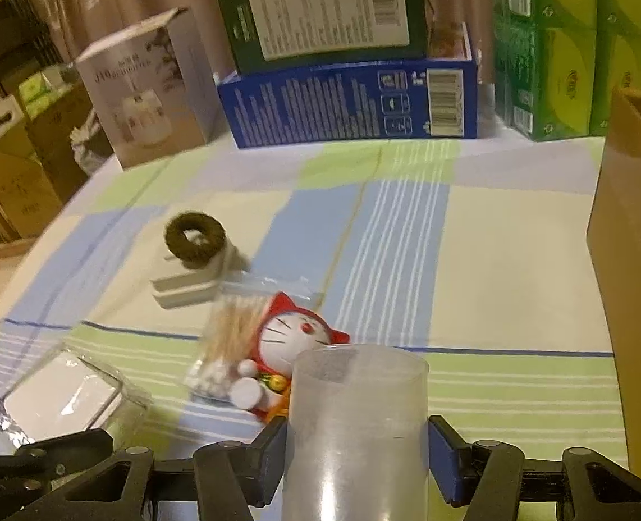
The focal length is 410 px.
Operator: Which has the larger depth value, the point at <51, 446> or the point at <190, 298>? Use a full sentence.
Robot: Checking the point at <51, 446> against the point at <190, 298>, the farther from the camera turns out to be the point at <190, 298>.
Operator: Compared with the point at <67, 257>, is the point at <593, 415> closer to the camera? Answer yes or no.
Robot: yes
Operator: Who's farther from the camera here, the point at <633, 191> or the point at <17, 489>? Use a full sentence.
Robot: Of the point at <633, 191> and the point at <17, 489>, the one sitting further away is the point at <633, 191>.
